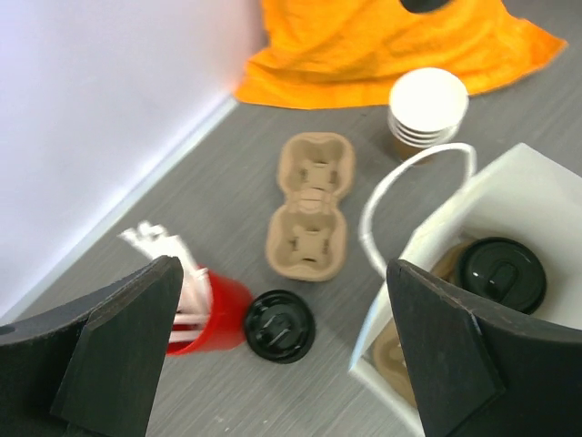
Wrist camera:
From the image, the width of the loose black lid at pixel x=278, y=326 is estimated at 0.090 m.
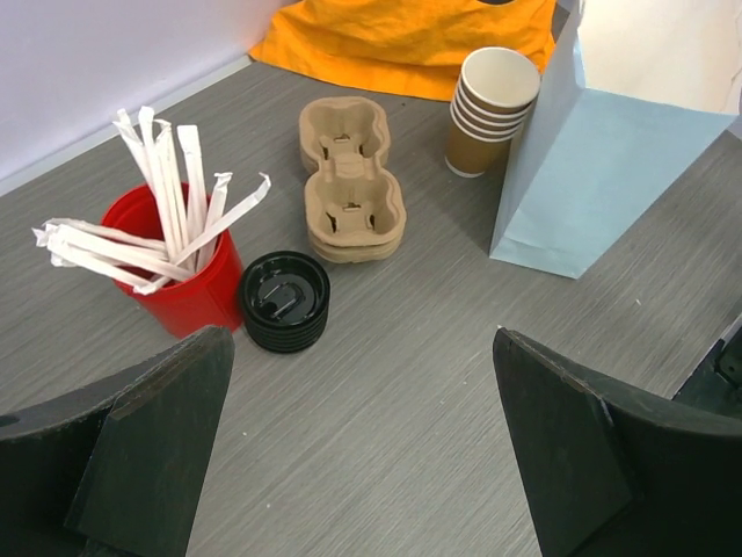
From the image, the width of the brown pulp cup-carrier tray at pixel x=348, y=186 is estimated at 0.100 m.
